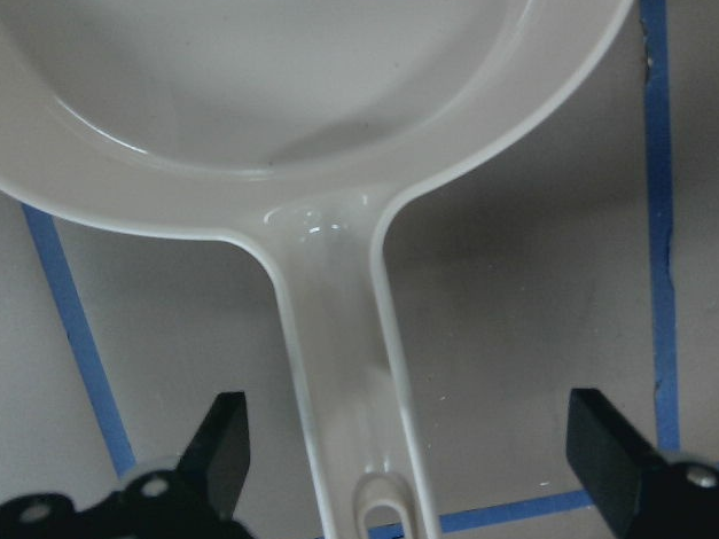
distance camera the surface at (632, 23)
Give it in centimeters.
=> approximately 19.2 cm
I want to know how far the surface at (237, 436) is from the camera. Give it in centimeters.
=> approximately 13.4 cm
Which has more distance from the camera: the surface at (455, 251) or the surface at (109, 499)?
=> the surface at (455, 251)
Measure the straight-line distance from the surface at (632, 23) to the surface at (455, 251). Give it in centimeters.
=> approximately 10.4 cm
